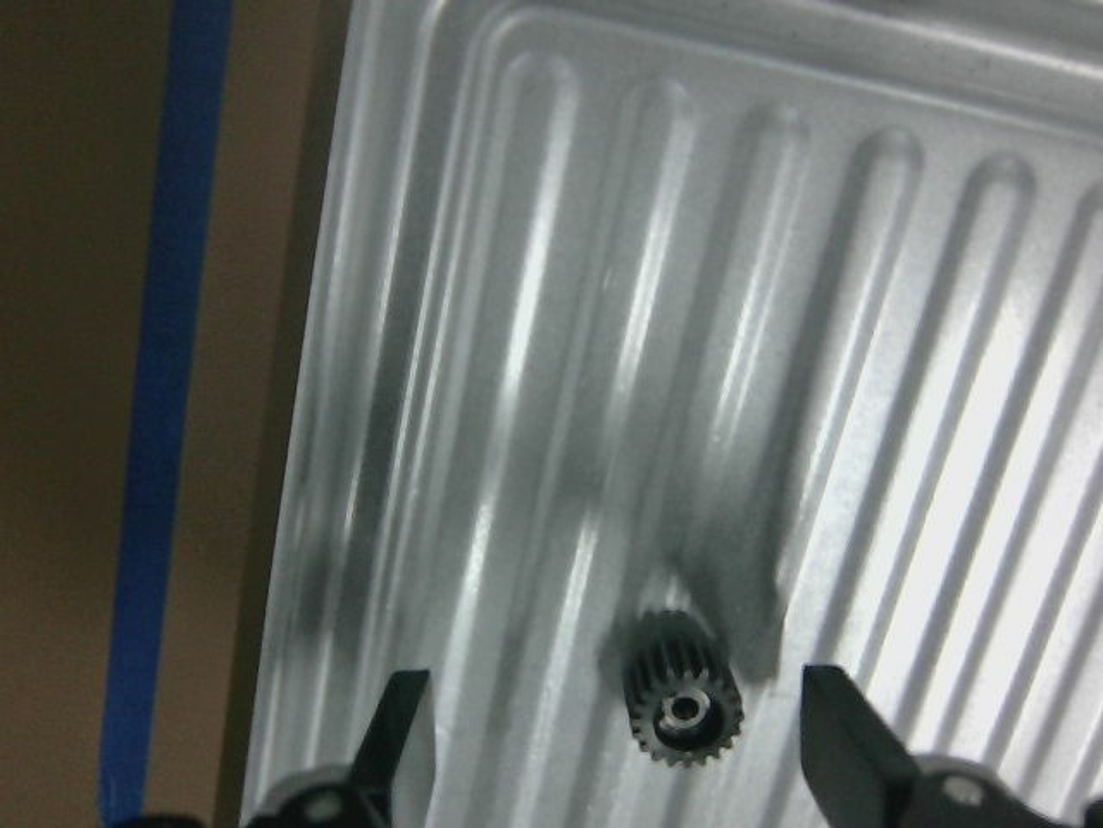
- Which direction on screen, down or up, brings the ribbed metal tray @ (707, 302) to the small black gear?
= down
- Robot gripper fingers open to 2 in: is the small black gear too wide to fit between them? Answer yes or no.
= No
